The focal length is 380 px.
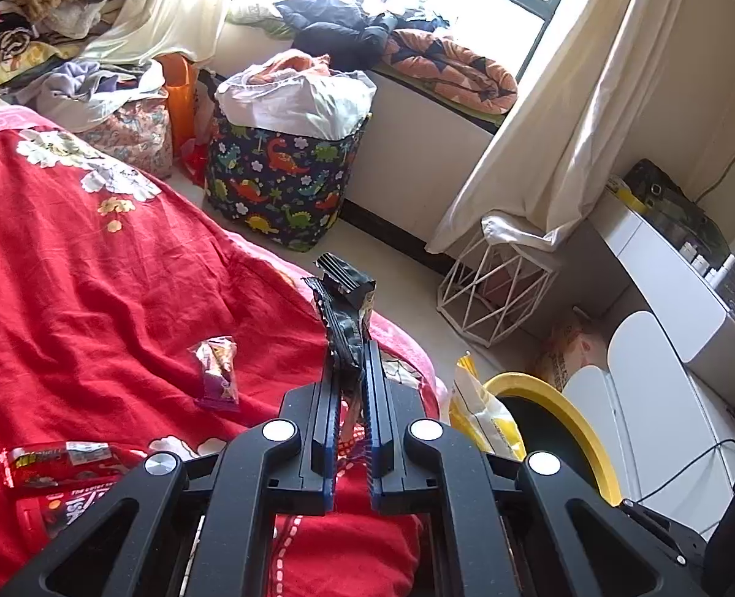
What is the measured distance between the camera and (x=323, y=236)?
59.11 inches

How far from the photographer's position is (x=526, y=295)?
1.330 m

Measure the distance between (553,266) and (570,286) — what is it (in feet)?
1.068

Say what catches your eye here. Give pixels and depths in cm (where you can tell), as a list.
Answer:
- dinosaur-print laundry basket (285,179): 112.9 cm
- small purple packet (219,376): 25.2 cm
- red floral bedspread (40,277): 23.6 cm
- white wire basket (495,282)
- white desk (672,271)
- red wrapper (60,458): 14.8 cm

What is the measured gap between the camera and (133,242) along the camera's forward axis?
316 mm

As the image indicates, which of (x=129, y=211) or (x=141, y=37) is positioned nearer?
(x=129, y=211)

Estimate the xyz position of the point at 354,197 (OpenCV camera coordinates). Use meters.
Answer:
(-0.054, -0.432, 1.580)

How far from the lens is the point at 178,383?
25.8 centimetres

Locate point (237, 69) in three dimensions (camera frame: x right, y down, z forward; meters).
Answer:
(-0.564, -0.998, 1.361)

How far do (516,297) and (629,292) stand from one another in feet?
1.887

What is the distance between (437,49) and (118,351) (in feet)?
4.856

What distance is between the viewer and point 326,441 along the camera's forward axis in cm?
7.8

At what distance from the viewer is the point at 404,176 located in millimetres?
1481

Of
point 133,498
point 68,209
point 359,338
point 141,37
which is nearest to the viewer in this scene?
point 133,498

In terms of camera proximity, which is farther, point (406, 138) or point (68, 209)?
point (406, 138)

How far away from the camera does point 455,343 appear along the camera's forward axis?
4.473 feet

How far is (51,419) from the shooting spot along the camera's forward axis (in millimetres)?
176

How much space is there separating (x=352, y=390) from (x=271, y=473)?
4.2 centimetres
